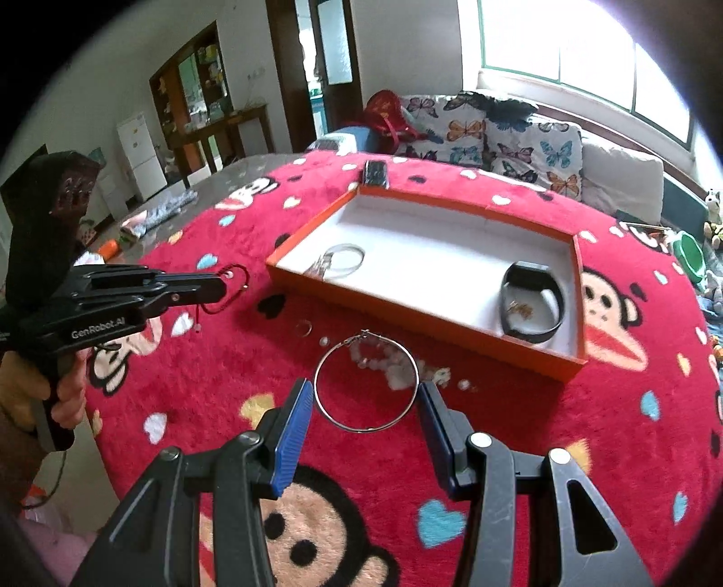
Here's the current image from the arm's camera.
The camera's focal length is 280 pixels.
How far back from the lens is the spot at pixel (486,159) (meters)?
~1.342 m
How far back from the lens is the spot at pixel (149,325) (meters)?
~0.262 m
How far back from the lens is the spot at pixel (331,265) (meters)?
~0.292 m
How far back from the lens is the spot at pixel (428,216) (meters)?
~0.339 m
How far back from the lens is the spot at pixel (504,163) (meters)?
~1.221 m
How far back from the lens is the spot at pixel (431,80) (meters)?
~1.316 m
